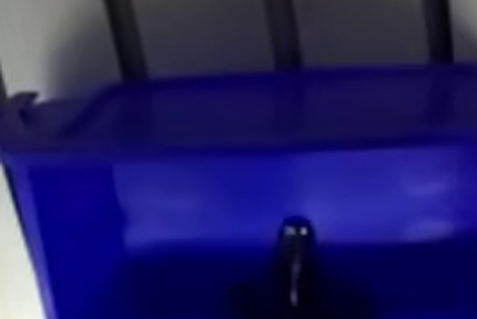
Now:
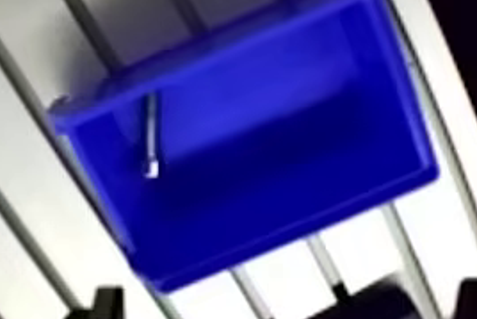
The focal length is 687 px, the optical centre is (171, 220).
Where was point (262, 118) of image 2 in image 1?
[332, 236]
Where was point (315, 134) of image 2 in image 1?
[400, 287]
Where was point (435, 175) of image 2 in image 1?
out of view
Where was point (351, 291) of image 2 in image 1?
out of view
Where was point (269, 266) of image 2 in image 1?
out of view
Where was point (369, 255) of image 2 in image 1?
out of view
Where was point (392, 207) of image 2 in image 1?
out of view
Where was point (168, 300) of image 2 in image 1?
out of view
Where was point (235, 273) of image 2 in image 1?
out of view
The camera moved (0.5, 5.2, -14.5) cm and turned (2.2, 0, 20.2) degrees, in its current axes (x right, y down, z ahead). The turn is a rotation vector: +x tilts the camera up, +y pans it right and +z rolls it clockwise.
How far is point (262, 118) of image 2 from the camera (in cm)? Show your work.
In image 1: (332, 236)
Lens distortion: small
Without the rotation = (332, 236) rotated by (-2.2, 0, -20.2) degrees = (332, 205)
Disparity in y = 205 − 118 = 87 px
Pixels from centre = 205 − 220 = -15 px
Depth = (focal length × move down − pixels from centre × move ahead) ÷ disparity = (687 × 5.2 − (-15) × (-14.5)) ÷ 87 = (3572.4 − 217.5) ÷ 87 = 3354.9 ÷ 87 = 38.6 cm
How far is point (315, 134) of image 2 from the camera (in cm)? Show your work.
In image 1: (400, 287)
Lens distortion: too large to triangulate
Depth by eye ≈ 37.9 cm
